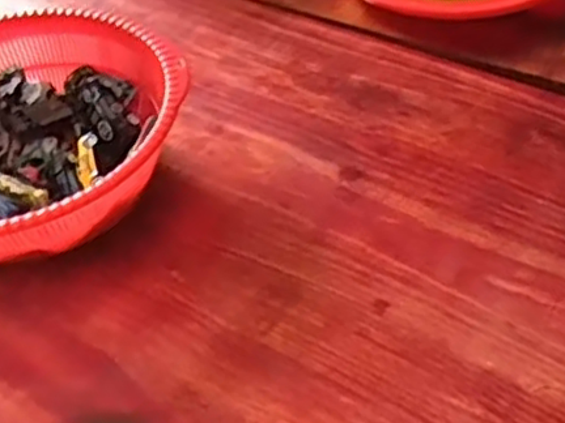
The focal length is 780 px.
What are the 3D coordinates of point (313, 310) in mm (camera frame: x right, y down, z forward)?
(21, 67, 532)

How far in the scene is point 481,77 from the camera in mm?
676

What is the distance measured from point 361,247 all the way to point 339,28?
26.5 cm

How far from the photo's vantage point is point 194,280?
1.836 ft

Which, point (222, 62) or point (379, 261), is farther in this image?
point (222, 62)

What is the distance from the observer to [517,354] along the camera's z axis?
19.54 inches

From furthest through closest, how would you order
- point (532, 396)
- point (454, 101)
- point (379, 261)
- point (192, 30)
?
point (192, 30)
point (454, 101)
point (379, 261)
point (532, 396)

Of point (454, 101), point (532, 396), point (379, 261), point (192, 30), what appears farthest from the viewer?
point (192, 30)

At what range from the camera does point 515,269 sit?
0.540 metres

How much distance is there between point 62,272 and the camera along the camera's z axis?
57.8 centimetres

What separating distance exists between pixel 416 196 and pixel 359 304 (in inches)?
4.28

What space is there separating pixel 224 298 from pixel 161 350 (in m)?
0.054

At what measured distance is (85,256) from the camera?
58.4 centimetres

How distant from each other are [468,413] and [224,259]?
0.203 metres

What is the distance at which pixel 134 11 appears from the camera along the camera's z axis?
77.9cm

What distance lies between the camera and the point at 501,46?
2.302 feet

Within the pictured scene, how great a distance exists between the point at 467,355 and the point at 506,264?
0.081 m

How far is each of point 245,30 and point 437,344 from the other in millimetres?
384

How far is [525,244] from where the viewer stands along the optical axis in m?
0.555

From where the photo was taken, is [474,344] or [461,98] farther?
[461,98]

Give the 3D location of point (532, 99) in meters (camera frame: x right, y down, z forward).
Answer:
(0.215, -0.096, 0.654)

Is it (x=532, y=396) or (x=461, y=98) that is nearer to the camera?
(x=532, y=396)

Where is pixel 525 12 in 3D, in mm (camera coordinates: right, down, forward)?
(232, -191, 727)
